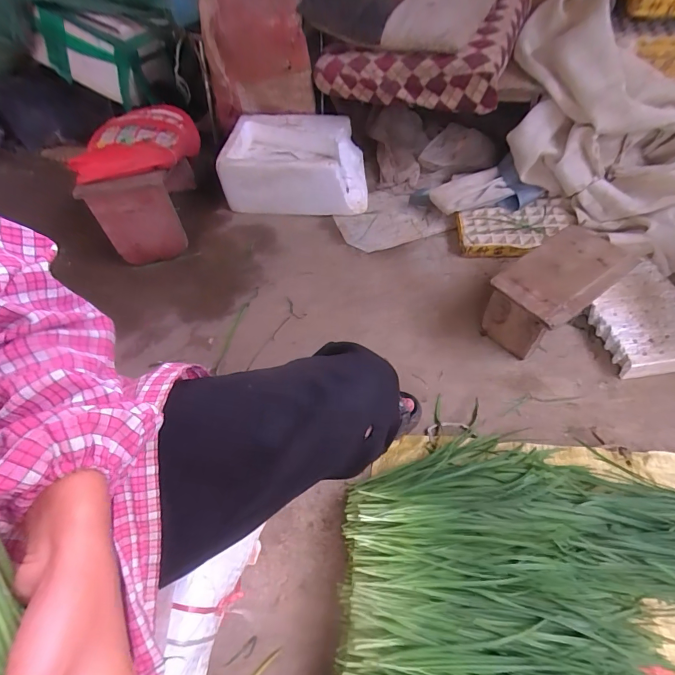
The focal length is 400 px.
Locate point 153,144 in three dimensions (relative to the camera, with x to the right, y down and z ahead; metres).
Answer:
(-0.505, -0.528, 1.089)

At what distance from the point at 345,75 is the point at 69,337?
1376mm

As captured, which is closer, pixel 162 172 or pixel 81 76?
pixel 162 172

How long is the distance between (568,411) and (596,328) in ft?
0.818

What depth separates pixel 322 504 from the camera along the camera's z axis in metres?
0.729

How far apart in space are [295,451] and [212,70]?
1397 mm

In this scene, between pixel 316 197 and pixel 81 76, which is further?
pixel 81 76

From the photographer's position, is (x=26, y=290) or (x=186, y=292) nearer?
(x=26, y=290)

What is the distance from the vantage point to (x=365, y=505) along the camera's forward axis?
64.5 centimetres

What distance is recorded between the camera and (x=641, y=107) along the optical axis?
3.468ft

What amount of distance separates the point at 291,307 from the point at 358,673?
75.1 cm

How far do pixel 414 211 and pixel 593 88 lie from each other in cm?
56.3

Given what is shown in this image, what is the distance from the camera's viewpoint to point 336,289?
3.498 feet

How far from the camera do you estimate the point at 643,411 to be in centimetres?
79.4

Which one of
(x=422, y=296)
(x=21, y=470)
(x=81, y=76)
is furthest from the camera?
(x=81, y=76)

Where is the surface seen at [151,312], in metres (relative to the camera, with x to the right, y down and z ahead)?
(-0.511, -0.069, 1.092)

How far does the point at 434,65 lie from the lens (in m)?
1.147

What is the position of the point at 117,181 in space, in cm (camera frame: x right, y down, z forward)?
(-58.2, -41.2, 105.0)

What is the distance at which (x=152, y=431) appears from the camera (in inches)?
10.67

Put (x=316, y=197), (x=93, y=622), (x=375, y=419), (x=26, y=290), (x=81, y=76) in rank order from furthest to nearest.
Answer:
(x=81, y=76) > (x=316, y=197) > (x=375, y=419) > (x=26, y=290) > (x=93, y=622)

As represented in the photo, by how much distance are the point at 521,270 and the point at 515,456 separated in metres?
0.393

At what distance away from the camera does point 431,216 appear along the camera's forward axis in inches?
51.33

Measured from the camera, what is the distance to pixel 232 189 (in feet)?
4.415
